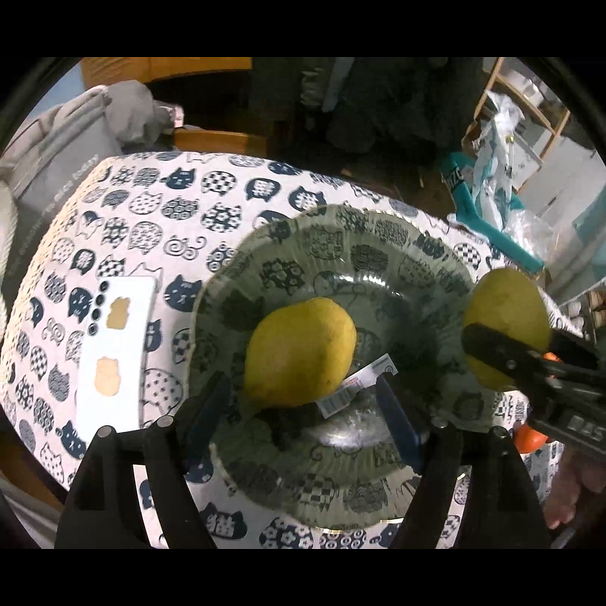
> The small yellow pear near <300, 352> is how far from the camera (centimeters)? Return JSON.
{"estimate_cm": 12.1}
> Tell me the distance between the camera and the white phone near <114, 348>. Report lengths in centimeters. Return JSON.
{"estimate_cm": 15.0}
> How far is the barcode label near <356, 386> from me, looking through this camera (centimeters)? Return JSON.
{"estimate_cm": 17.8}
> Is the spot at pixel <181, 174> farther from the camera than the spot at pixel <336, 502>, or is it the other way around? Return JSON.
{"estimate": "spot at pixel <181, 174>"}
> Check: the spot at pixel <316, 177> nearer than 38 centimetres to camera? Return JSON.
{"estimate": true}
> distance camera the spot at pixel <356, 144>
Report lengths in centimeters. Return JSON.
{"estimate_cm": 35.3}
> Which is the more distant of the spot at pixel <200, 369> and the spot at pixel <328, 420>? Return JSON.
{"estimate": "spot at pixel <328, 420>"}
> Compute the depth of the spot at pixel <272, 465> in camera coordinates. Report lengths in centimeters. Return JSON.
{"estimate_cm": 14.7}
